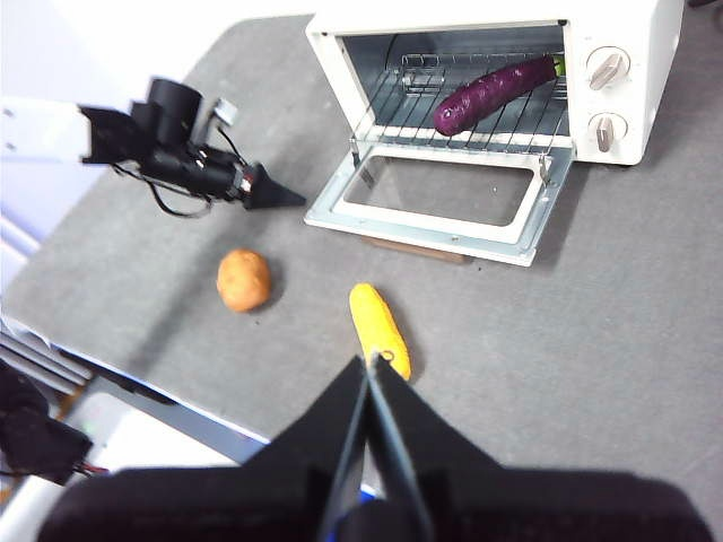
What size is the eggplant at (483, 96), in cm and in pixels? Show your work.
Real span ≈ 15.8 cm
Edge pixels: (433, 126), (552, 56)
Span in pixels = √((552 − 433)² + (126 − 56)²) = 138 px
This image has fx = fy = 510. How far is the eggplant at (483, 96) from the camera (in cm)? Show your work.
Distance from the camera = focal length × real span ÷ span in pixels = 510 × 15.8 ÷ 138 = 58.4 cm
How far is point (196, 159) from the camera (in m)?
0.623
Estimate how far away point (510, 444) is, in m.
0.455
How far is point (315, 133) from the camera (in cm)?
81.2
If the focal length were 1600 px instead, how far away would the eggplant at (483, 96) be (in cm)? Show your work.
Distance from the camera = focal length × real span ÷ span in pixels = 1600 × 15.8 ÷ 138 = 183.2 cm
